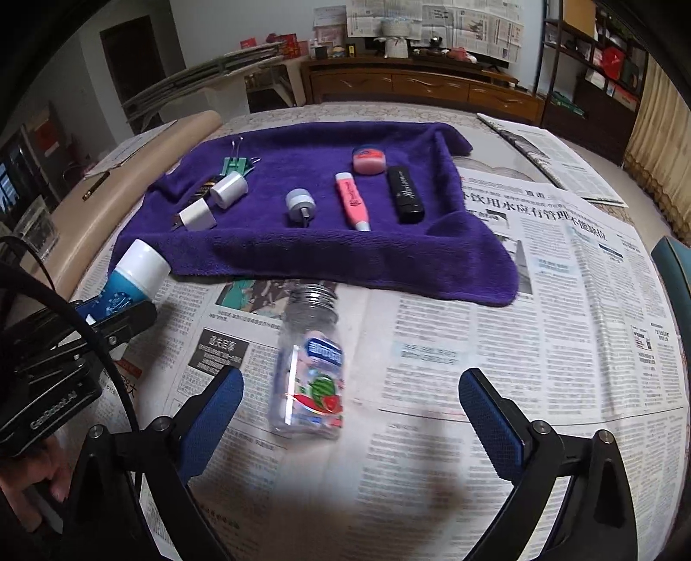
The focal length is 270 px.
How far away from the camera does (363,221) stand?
0.201m

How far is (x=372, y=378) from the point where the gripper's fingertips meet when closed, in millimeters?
26

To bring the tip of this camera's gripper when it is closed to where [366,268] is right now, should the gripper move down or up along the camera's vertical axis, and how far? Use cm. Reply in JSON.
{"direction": "up", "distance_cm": 5.4}

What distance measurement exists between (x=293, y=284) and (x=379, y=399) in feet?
0.328

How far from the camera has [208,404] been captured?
0.259ft

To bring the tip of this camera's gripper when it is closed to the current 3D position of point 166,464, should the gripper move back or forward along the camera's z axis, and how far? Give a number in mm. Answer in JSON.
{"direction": "back", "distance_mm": 82}

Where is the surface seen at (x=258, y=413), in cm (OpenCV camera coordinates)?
(-5.5, 7.0, 14.0)

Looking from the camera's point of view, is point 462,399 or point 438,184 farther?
point 438,184

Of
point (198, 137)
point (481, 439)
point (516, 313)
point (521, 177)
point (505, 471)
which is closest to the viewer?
point (505, 471)

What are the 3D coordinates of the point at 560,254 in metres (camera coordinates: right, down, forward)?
(0.195, -0.038, 0.189)

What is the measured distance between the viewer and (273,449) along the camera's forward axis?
128 millimetres

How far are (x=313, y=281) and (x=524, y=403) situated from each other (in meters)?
0.166

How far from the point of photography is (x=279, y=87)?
59.94 inches

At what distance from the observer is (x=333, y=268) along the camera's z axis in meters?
0.178

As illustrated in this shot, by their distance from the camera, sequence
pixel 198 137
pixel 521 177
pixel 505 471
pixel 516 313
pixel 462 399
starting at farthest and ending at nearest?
pixel 198 137 > pixel 521 177 > pixel 516 313 > pixel 462 399 > pixel 505 471

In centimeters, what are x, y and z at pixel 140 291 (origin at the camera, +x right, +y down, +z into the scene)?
(-13.1, -0.2, 12.8)

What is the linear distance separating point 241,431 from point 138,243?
0.458 ft

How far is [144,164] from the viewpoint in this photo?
317mm

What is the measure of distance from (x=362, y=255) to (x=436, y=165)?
5.83 inches

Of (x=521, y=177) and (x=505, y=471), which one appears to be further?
(x=521, y=177)

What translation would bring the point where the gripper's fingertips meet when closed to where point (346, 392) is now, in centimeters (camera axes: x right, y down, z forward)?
(-0.4, 1.9, 1.6)

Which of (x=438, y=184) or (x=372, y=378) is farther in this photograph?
(x=438, y=184)

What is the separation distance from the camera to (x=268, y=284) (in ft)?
0.626

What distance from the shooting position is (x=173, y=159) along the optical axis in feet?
1.202

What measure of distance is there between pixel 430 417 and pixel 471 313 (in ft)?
0.245

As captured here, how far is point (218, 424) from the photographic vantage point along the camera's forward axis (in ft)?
0.274

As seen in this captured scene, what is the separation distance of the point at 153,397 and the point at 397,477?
172 mm
